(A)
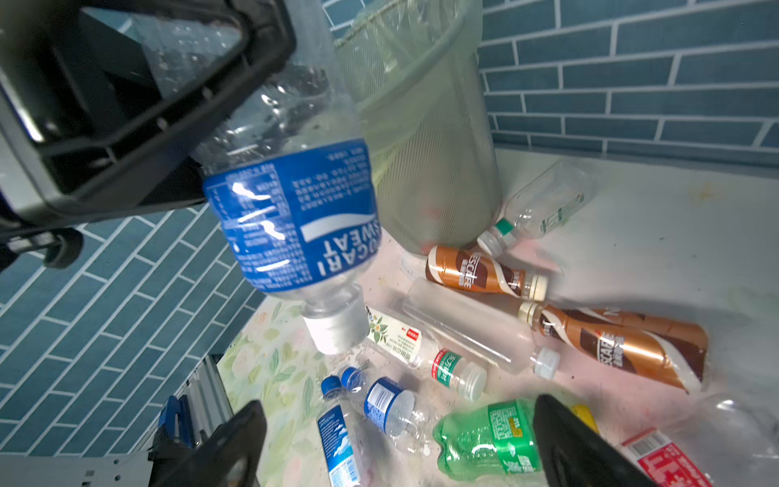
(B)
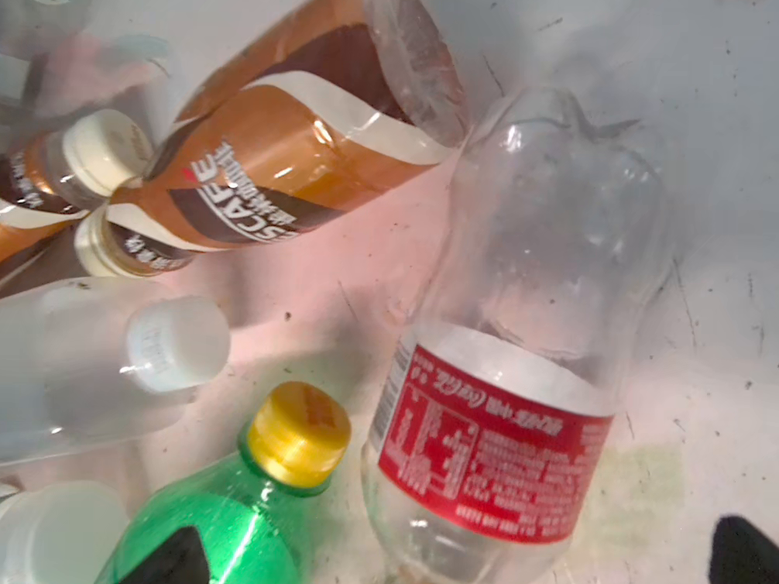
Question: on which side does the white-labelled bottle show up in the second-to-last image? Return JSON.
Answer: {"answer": "right"}

